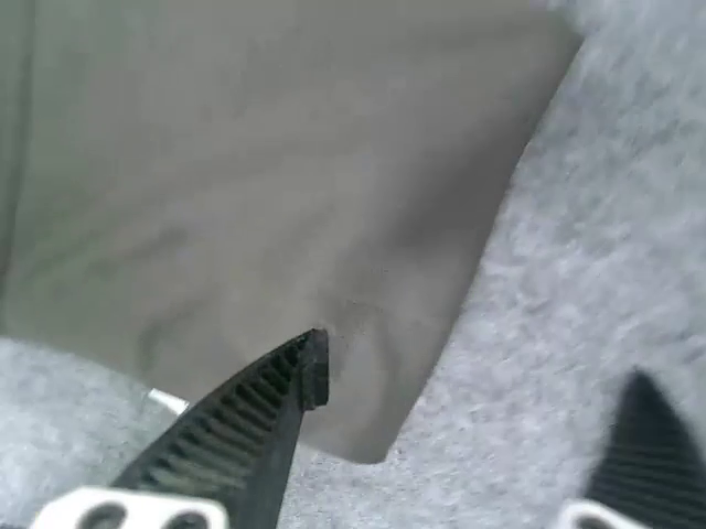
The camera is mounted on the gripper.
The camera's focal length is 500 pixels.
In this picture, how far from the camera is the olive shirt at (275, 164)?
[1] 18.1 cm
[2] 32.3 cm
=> [1] 18.1 cm
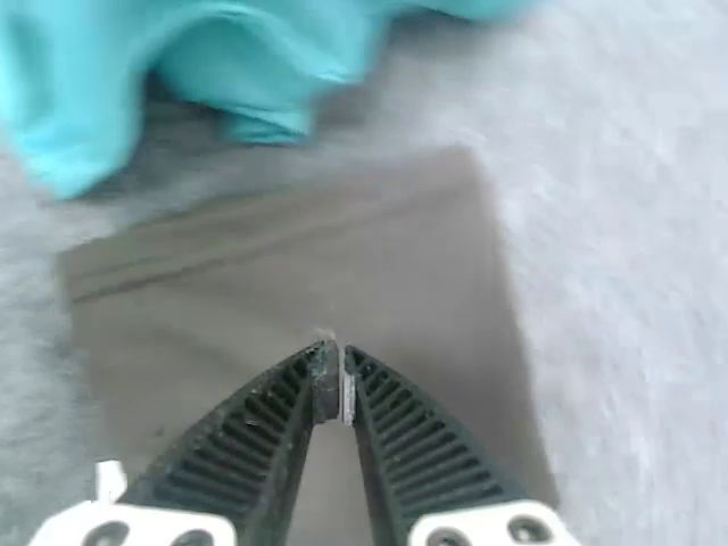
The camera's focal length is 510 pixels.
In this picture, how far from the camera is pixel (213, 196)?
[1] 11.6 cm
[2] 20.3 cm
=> [2] 20.3 cm
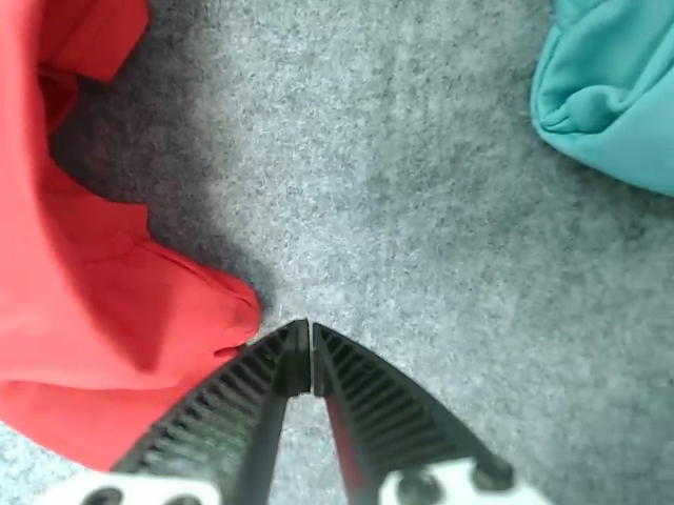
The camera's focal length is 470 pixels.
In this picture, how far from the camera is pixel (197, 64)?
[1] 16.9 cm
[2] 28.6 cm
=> [1] 16.9 cm
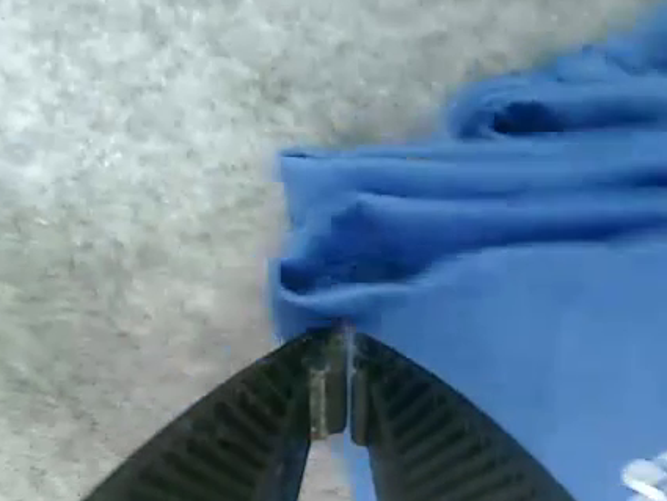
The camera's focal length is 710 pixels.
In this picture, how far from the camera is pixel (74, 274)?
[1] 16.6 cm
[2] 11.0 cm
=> [1] 16.6 cm
